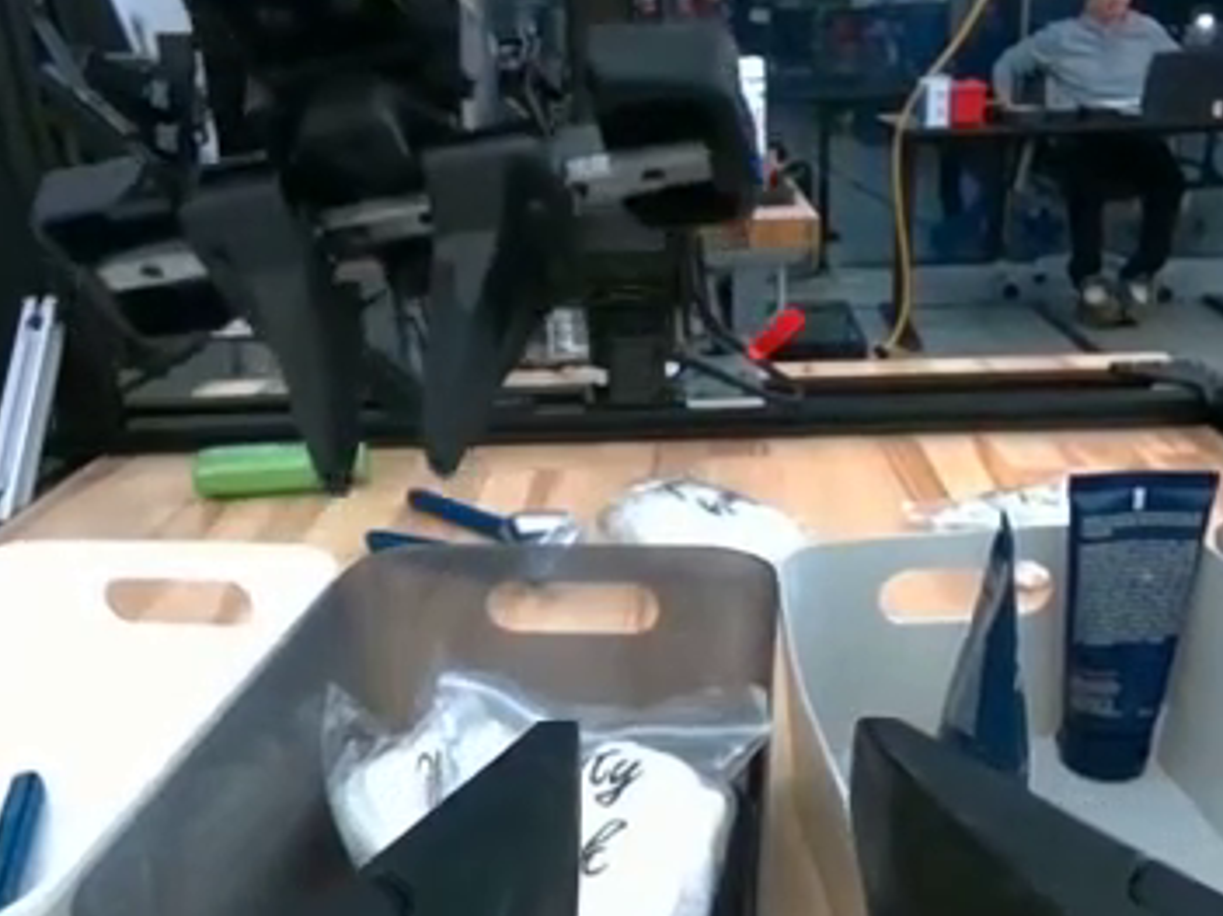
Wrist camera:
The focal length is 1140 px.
Before I do anything, I need to know how wide the dark tube near <1134, 614> is. Answer: 3.7 centimetres
I'd like the real length of the dark tube near <1134, 614>, please. Answer: 10.1 centimetres
The dark tube near <1134, 614> is how far from the camera? Answer: 35.5 centimetres
